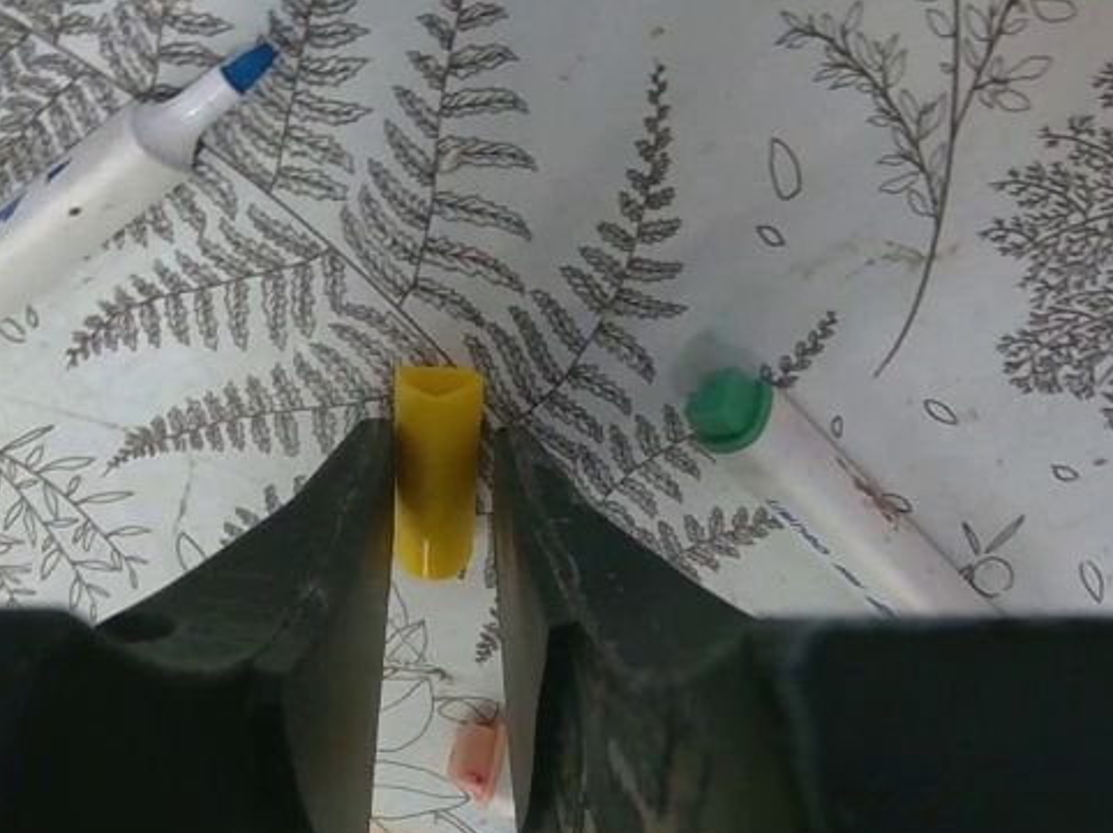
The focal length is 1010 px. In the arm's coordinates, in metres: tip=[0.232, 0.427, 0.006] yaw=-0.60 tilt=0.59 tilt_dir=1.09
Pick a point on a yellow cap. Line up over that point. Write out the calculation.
Yellow cap: at (442, 393)
Spot straight below the gripper: (441, 439)
Gap right in the picture ≈ 0.001 m
Gap up in the picture ≈ 0.011 m
Picture right, in the arm's axes = (cos(yaw), sin(yaw)) = (cos(-0.60), sin(-0.60)) = (0.825, -0.565)
Picture up, in the arm's axes = (-sin(yaw), cos(yaw)) = (0.565, 0.825)
Move = gap right × picture right + gap up × picture up = 0.001 × (0.825, -0.565) + 0.011 × (0.565, 0.825) = (0.007, 0.009) m
New position = tip + move = (0.232, 0.427) + (0.007, 0.009) = (0.239, 0.436) m
Length of the move = √(0.007² + 0.009²) = 0.011 m
Lined up before moving (within 0.02 m)? 0.011 < 0.02, so yes
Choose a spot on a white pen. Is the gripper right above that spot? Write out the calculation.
White pen: at (26, 243)
Spot straight below the gripper: (441, 439)
Gap right in the picture ≈ -0.057 m
Gap up in the picture ≈ 0.031 m
Picture right, in the arm's axes = (cos(yaw), sin(yaw)) = (cos(-0.60), sin(-0.60)) = (0.825, -0.565)
Picture up, in the arm's axes = (-sin(yaw), cos(yaw)) = (0.565, 0.825)
Move = gap right × picture right + gap up × picture up = -0.057 × (0.825, -0.565) + 0.031 × (0.565, 0.825) = (-0.030, 0.058) m
New position = tip + move = (0.232, 0.427) + (-0.030, 0.058) = (0.202, 0.485) m
Length of the move = √((-0.030)² + 0.058²) = 0.065 m
Lined up (within 0.02 m)? 0.065 ≥ 0.02, so no
